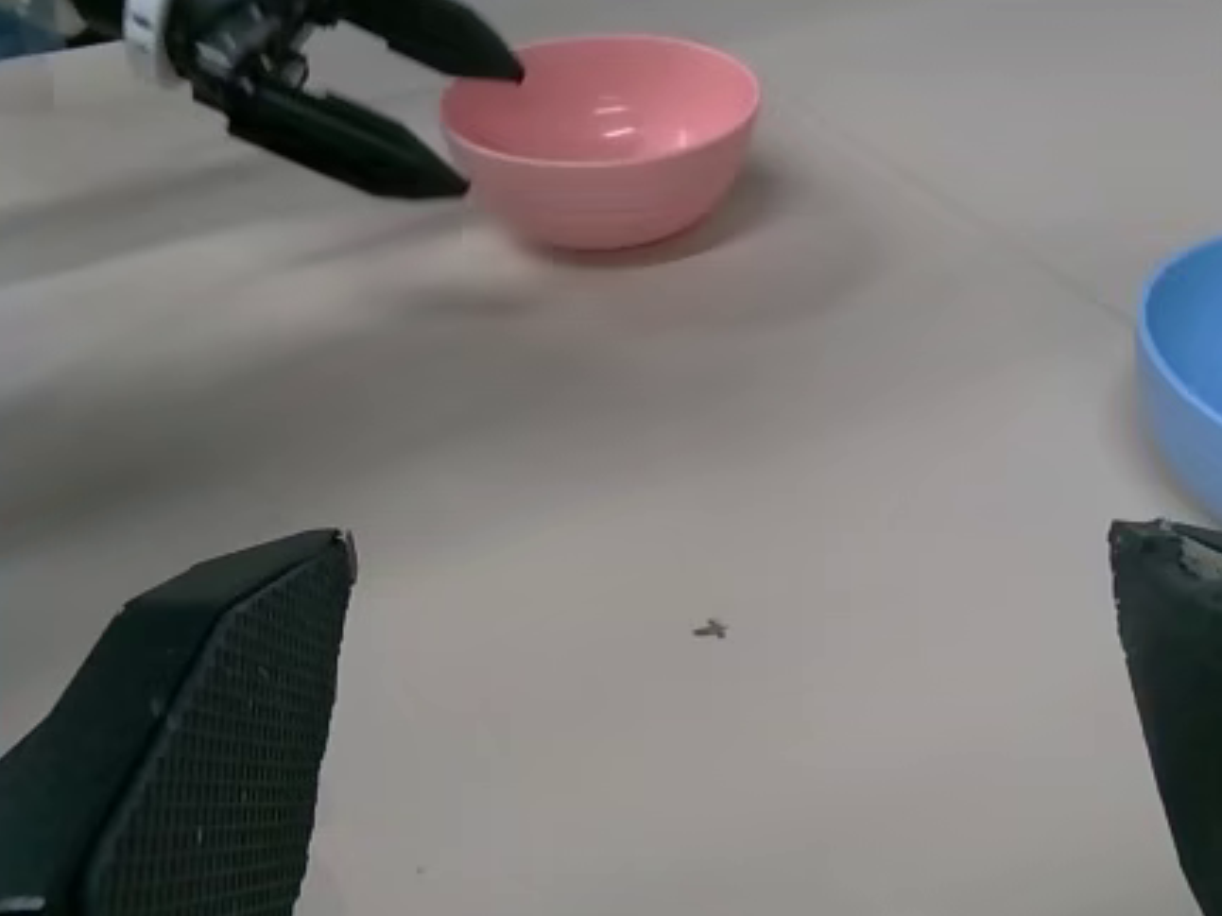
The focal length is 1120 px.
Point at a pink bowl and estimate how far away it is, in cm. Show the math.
Location: (596, 185)
Endpoints: (449, 143), (747, 143)
Span in the image = 747 - 449 = 298 px
True span: about 11.1 cm
Depth = focal length * true span / span in the image = 1120 * 11.1 / 298 = 41.7 cm
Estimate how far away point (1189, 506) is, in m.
0.322
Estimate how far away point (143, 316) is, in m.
0.423
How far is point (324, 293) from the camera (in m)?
0.428
